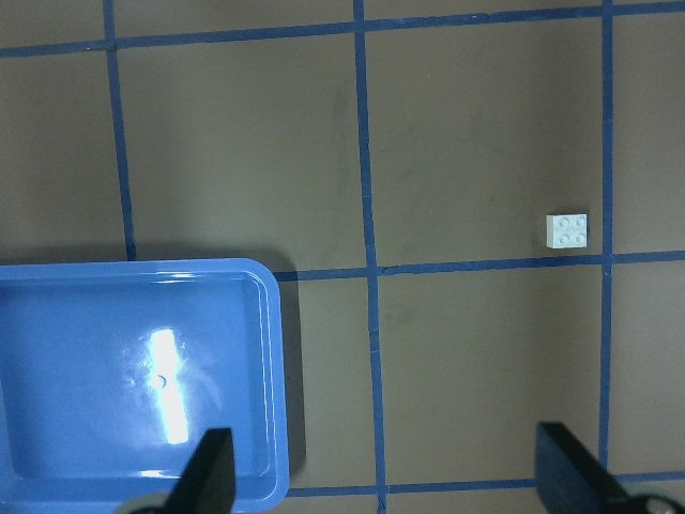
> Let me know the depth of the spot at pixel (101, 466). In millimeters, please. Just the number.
541
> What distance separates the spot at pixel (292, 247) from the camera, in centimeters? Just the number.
50.7
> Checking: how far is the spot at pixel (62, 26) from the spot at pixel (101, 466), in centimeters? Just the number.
45.7
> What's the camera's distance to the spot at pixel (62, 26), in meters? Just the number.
0.483
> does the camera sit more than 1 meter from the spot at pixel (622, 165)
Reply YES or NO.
NO
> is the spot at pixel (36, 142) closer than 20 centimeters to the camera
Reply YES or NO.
NO
